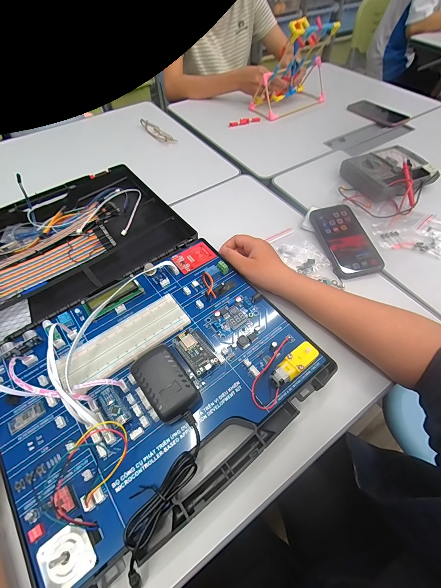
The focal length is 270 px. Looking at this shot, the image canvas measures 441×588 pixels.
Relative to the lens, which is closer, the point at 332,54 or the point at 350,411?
the point at 350,411

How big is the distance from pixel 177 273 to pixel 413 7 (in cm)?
161.1

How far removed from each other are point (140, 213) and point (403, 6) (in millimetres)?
1575

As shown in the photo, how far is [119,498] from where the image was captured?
260 mm

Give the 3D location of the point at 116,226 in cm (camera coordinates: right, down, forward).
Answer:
(-19.6, -12.9, 51.4)

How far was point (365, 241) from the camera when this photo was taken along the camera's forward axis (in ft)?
1.52

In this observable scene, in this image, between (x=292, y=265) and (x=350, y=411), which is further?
(x=292, y=265)

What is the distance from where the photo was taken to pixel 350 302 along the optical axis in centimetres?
35.3

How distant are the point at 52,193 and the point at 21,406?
1.319 feet

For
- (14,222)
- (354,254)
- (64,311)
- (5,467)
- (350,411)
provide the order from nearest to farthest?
(5,467)
(350,411)
(64,311)
(354,254)
(14,222)

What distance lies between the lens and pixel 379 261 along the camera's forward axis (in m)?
0.45

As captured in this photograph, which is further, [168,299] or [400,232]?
[400,232]

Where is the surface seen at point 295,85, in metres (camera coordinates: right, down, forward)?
(0.217, -0.602, 0.788)

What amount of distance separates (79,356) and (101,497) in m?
0.15

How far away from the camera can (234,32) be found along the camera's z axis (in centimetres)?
91.4

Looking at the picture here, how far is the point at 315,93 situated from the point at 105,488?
3.436ft

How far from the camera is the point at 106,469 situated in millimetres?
273

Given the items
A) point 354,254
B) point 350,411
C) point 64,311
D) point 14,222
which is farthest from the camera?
point 14,222

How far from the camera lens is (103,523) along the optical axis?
250mm

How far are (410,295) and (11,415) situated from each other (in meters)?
0.56

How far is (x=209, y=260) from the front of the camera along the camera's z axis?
0.43 meters

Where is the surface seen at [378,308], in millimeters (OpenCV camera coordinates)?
(201, 18, 342)

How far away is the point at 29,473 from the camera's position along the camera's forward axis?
27.2 centimetres
